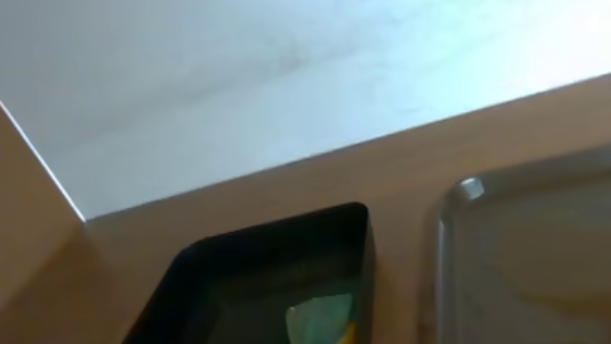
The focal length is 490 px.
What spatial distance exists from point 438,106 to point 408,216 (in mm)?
214

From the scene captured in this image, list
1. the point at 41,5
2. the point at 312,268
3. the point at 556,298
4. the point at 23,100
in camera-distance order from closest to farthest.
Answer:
the point at 556,298 < the point at 312,268 < the point at 41,5 < the point at 23,100

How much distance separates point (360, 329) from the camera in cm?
29.0

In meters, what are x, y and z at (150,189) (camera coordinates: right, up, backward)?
(-0.221, -0.026, -0.728)

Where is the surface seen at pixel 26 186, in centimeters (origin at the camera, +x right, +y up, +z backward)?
(-37.2, -2.1, -69.1)

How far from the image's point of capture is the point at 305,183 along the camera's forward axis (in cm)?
57.5

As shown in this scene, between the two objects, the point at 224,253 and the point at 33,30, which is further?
the point at 33,30

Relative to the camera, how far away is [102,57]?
0.644 m

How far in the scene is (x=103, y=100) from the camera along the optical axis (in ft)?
2.207

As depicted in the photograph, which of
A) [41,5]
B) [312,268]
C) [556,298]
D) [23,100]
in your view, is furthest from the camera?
[23,100]

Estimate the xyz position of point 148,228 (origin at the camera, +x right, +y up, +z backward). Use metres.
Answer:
(-0.198, -0.073, -0.639)

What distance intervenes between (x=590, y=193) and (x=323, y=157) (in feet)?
1.092

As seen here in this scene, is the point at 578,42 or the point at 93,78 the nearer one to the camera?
the point at 578,42

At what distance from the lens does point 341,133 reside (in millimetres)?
633

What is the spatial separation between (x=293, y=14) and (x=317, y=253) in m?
0.291

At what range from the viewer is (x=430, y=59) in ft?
1.864

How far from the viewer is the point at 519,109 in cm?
53.0

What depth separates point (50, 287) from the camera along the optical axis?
59.9 centimetres

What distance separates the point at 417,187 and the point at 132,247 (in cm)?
35.5

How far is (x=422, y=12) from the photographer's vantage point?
0.546 m

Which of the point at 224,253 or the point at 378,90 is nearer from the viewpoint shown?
the point at 224,253

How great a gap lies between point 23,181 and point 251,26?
0.378 meters

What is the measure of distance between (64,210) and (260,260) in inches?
16.53
